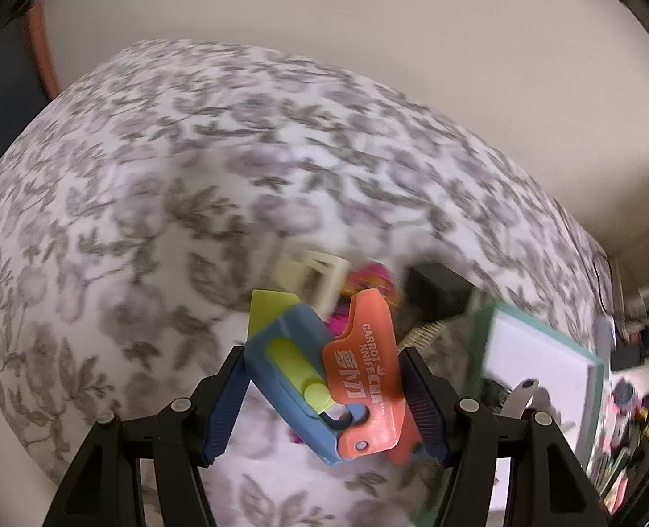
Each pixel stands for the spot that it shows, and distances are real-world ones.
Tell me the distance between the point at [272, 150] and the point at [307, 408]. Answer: Best guess: 24.4 centimeters.
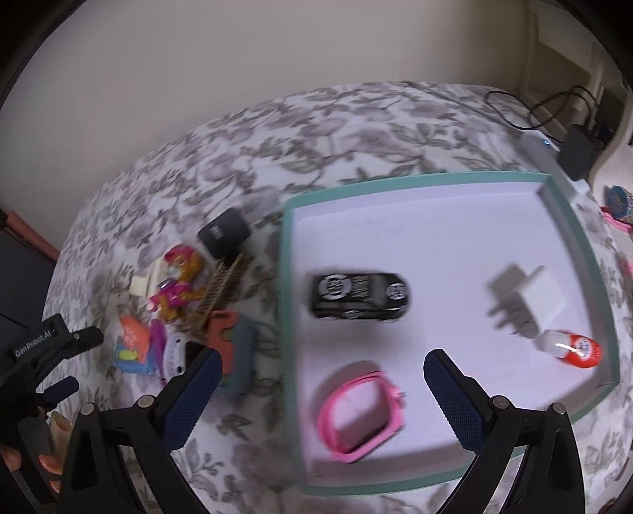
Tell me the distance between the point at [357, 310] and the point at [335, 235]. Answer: Best guess: 7.7 centimeters.
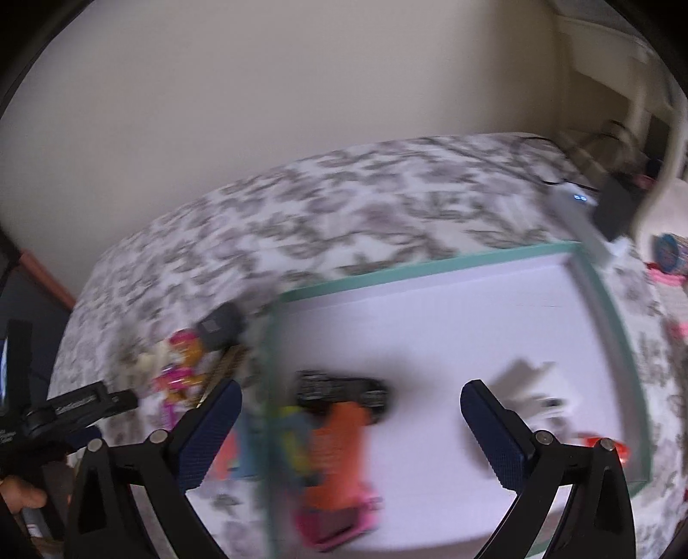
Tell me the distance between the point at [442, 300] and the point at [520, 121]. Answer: Best guess: 44.6 centimeters.
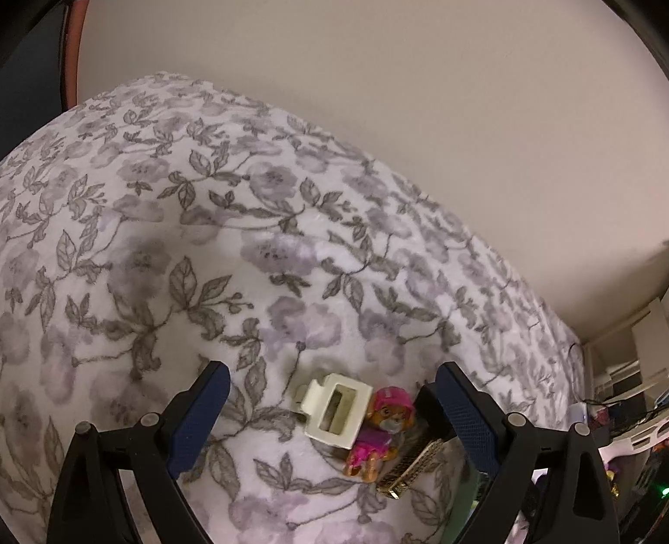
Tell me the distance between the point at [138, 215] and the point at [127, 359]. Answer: Best guess: 14.3 centimeters.
